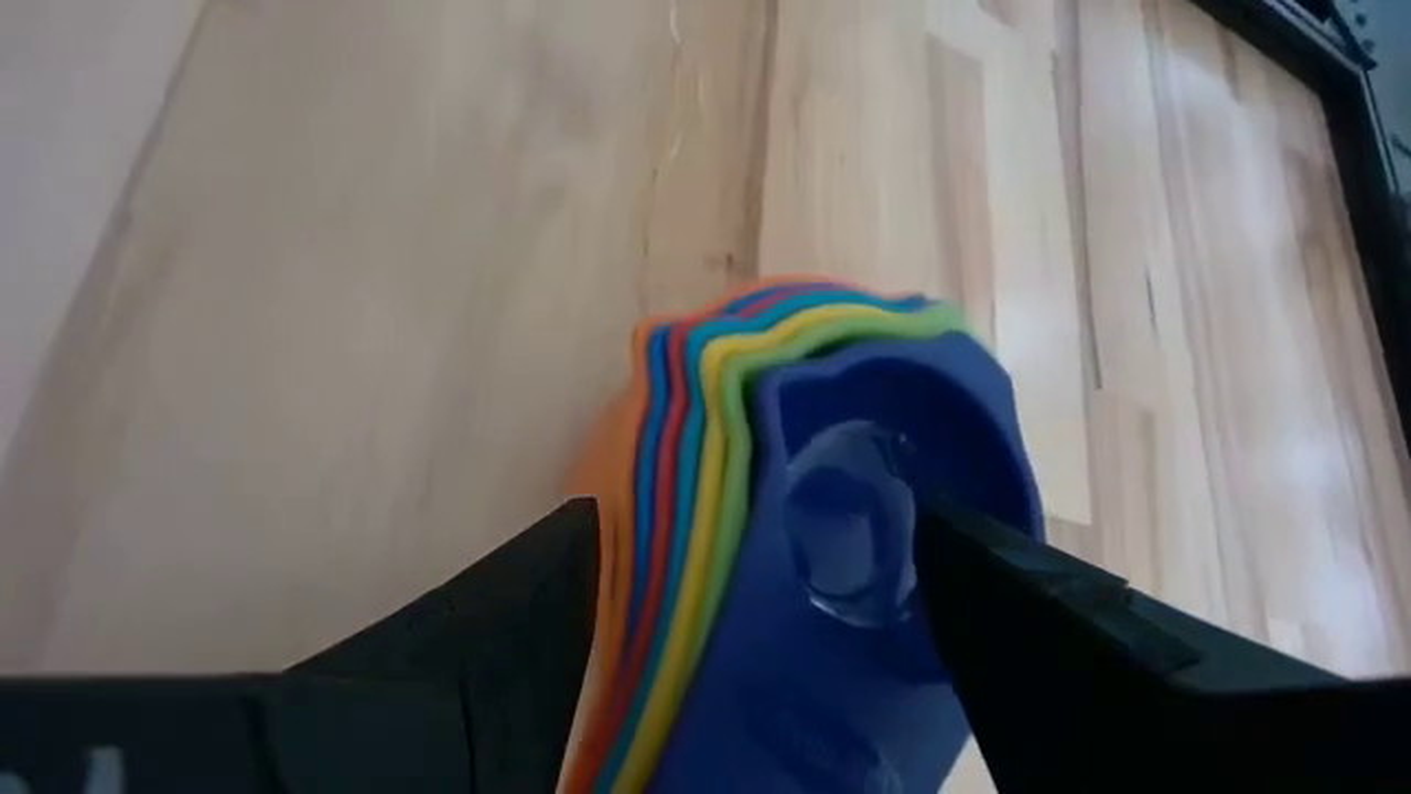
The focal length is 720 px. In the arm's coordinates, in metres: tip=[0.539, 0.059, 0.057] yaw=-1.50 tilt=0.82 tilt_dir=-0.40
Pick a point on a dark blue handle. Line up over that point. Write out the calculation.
Dark blue handle: at (885, 442)
Where the gripper would land: (768, 521)
Offset right in the picture ≈ 0.020 m
Offset up in the picture ≈ 0.014 m
Picture right, in the arm's axes = (cos(yaw), sin(yaw)) = (cos(-1.50), sin(-1.50)) = (0.071, -0.997)
Picture up, in the arm's axes = (-sin(yaw), cos(yaw)) = (0.997, 0.071)
Move = offset right × picture right + offset up × picture up = 0.020 × (0.071, -0.997) + 0.014 × (0.997, 0.071) = (0.015, -0.019) m
Target = tip + move = (0.539, 0.059) + (0.015, -0.019) = (0.554, 0.040) m
Distance to move = √(0.015² + (-0.019)²) = 0.024 m
Lined up to begin with (within 0.02 m)? 0.024 ≥ 0.02, so no
